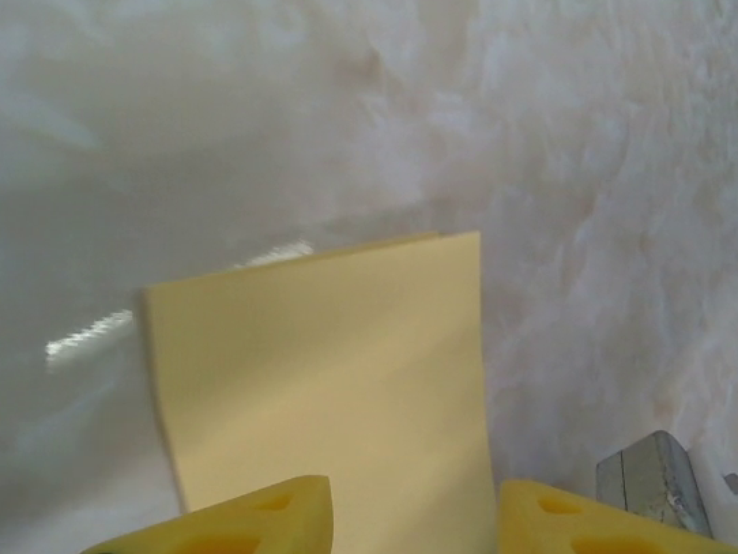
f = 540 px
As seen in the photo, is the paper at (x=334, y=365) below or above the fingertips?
above

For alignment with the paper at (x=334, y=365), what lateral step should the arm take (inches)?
left 0.9 inches

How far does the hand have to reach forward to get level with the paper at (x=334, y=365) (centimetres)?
about 5.5 centimetres

